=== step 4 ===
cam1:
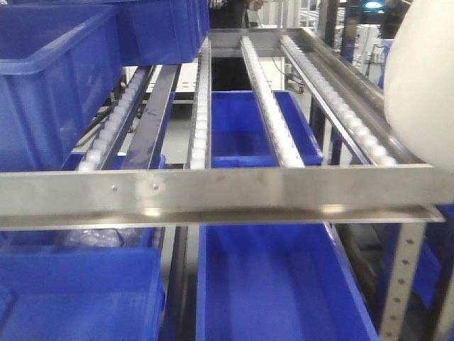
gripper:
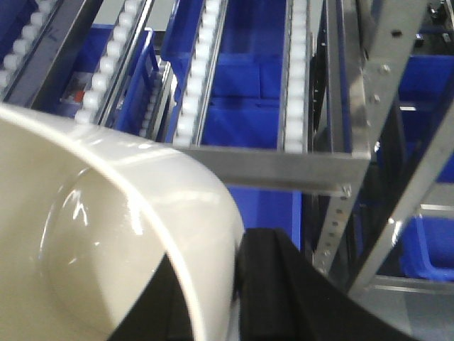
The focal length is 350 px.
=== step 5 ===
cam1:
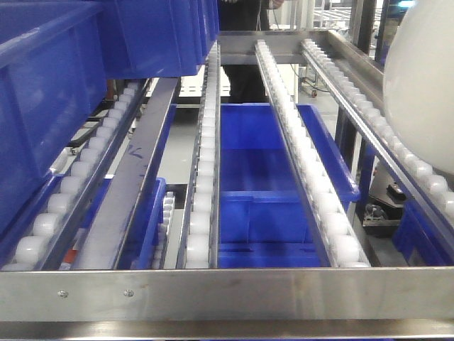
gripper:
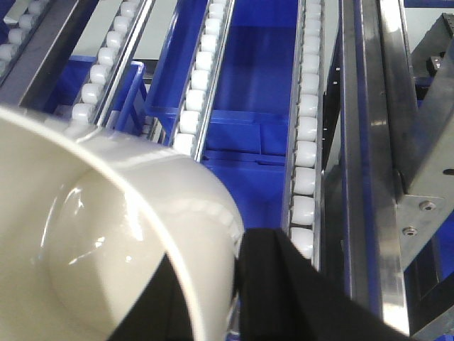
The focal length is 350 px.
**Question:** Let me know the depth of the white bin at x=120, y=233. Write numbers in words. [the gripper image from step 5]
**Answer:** seventeen centimetres

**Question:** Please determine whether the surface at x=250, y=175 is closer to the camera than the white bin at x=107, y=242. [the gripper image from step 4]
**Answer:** no

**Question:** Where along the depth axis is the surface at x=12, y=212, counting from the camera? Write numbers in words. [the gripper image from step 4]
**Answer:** sixteen centimetres

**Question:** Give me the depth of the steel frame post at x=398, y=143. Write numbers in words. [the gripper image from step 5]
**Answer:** thirty-seven centimetres

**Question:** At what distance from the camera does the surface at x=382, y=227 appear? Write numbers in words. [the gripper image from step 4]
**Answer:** sixty-seven centimetres

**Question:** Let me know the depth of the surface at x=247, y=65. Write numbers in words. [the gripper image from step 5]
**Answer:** ninety-nine centimetres

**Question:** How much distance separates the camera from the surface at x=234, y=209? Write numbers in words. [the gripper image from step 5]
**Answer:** thirteen centimetres

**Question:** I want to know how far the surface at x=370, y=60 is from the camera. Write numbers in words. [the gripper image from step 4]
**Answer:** forty-six centimetres

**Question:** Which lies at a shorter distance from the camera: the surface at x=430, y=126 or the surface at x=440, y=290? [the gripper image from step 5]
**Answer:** the surface at x=430, y=126

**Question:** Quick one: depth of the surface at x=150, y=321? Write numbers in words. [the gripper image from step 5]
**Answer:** seven centimetres

